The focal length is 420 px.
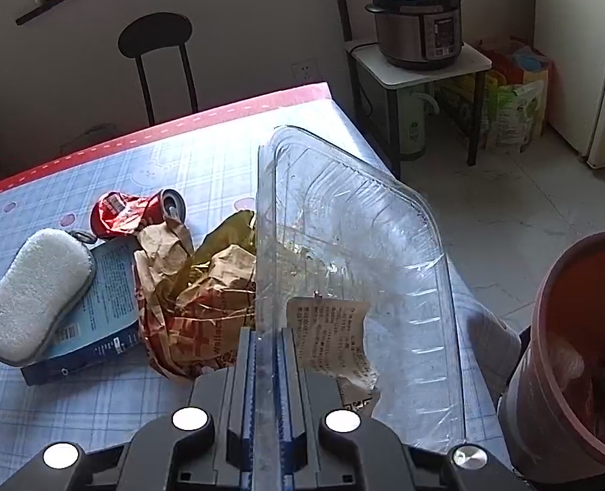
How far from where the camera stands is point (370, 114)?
1.526m

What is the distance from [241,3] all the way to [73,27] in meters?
0.565

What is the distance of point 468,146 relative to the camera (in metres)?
1.513

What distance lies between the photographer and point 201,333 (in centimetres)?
28.4

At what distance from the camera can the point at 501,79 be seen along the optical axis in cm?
132.7

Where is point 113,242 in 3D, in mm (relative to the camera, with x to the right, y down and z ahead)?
(-202, -2, 416)

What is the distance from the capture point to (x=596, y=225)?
1.173m

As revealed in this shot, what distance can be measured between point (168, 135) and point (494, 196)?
114.7 centimetres

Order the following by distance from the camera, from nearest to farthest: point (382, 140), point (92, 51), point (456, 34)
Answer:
point (456, 34), point (92, 51), point (382, 140)

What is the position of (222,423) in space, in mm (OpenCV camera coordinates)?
(-16, 37, 81)

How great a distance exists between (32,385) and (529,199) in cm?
146.8

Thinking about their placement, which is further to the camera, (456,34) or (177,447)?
(456,34)

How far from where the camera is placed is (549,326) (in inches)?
15.35

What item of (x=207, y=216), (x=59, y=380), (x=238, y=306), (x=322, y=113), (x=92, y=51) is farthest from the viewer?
(x=92, y=51)

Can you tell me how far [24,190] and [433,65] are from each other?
1100 millimetres

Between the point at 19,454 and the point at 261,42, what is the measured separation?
1.371 metres

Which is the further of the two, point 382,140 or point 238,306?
point 382,140

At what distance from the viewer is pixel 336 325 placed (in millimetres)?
135

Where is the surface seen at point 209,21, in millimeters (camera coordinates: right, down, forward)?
(-292, -739, 1211)

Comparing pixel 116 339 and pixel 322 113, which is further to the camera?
pixel 322 113

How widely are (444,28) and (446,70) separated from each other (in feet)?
0.462

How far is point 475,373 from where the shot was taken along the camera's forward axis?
0.844 feet

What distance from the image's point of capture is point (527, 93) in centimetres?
128.4
